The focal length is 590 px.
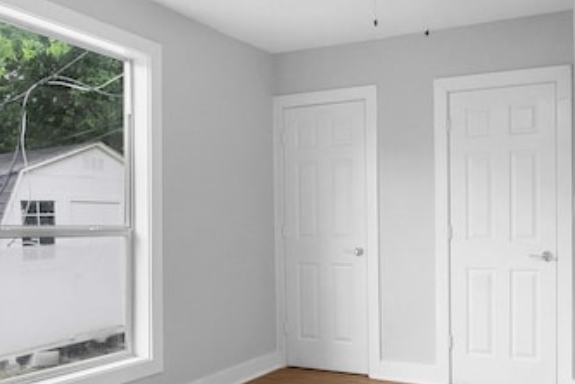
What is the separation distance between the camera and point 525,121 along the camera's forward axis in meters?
3.85

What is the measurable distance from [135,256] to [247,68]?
1751mm

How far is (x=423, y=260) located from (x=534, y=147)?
1.11 meters

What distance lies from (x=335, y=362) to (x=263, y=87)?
2.26 meters

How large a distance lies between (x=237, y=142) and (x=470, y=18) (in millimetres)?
1873

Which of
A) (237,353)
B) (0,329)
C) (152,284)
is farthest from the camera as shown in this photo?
(237,353)

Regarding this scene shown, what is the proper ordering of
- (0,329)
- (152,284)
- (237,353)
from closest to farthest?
(0,329) → (152,284) → (237,353)

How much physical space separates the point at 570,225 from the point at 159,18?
293 cm

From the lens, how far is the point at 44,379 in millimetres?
3134

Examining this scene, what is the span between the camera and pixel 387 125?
4392 mm

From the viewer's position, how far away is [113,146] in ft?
12.1

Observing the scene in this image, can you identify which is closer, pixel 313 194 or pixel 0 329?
pixel 0 329

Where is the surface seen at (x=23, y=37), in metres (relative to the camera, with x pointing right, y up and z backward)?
(-1.31, 0.77, -3.18)

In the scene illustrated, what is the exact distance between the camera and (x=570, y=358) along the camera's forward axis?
3.60 m

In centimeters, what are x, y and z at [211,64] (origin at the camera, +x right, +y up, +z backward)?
(-51, 88, -424)

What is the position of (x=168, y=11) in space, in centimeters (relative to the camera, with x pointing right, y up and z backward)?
(-73, 113, -386)

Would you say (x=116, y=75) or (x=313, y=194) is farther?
(x=313, y=194)

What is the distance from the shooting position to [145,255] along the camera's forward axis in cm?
365

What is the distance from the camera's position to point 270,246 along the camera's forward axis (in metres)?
4.79

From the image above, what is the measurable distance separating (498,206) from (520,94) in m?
0.78

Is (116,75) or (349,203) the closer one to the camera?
(116,75)

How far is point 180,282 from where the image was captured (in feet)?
12.7

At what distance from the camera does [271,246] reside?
189 inches
